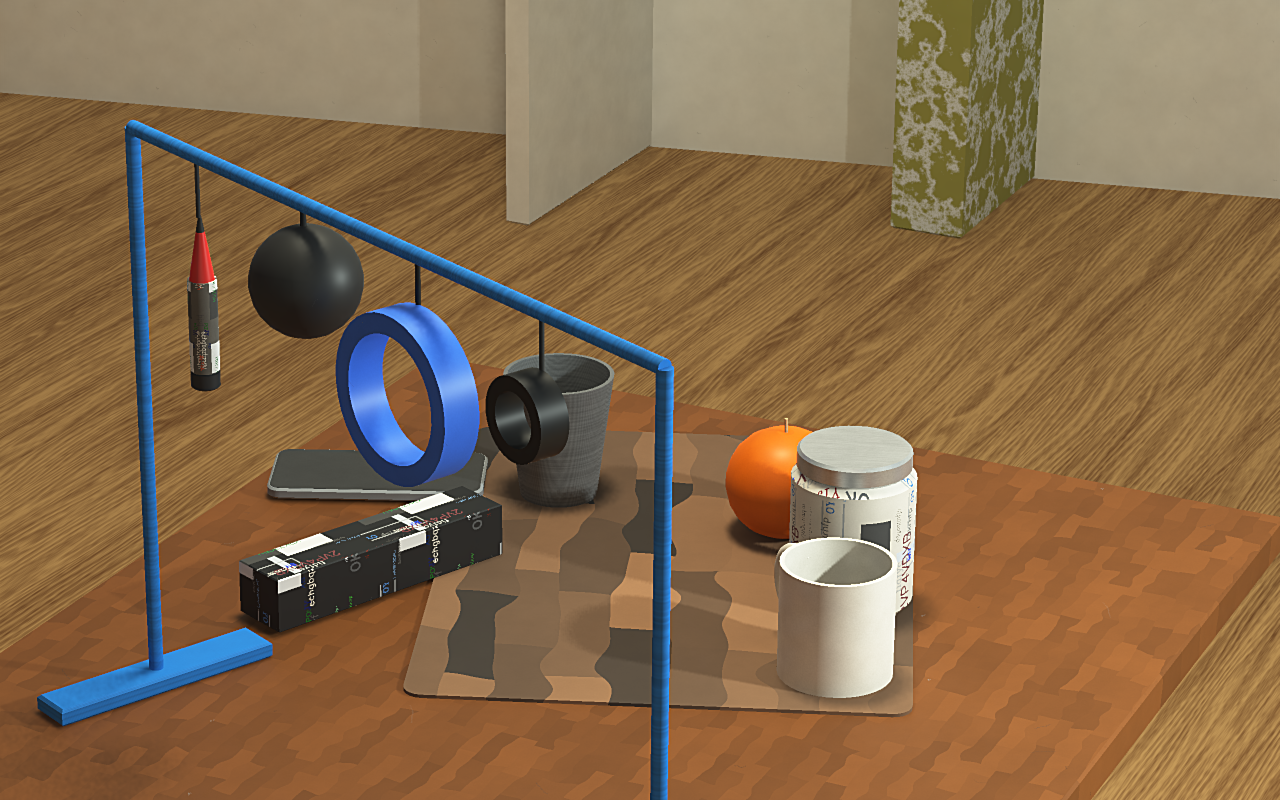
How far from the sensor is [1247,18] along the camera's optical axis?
210.44 inches

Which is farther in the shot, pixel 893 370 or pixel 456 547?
pixel 893 370

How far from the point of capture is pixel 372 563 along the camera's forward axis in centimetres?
245.9

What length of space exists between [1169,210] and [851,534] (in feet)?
10.039

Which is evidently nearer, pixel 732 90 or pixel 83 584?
pixel 83 584

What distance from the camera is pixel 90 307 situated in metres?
4.965

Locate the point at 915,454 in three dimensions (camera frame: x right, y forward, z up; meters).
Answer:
(0.206, 2.718, -0.041)

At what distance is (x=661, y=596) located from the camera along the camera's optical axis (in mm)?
1901

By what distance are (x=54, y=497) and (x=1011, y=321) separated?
4.454ft

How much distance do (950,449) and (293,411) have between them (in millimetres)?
834

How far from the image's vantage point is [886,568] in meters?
2.364

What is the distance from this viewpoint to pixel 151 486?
7.541ft

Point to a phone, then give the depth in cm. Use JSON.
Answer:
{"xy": [357, 477], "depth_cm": 264.1}

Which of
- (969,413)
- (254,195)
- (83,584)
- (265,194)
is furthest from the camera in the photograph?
(254,195)

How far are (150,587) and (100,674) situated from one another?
8.2 centimetres

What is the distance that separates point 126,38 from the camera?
5.768 metres

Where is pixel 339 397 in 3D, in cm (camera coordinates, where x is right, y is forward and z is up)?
(-17.0, 205.7, 0.1)

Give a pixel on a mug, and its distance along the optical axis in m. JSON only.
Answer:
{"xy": [835, 616], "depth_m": 2.320}

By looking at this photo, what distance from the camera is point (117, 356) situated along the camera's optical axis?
15.744 feet
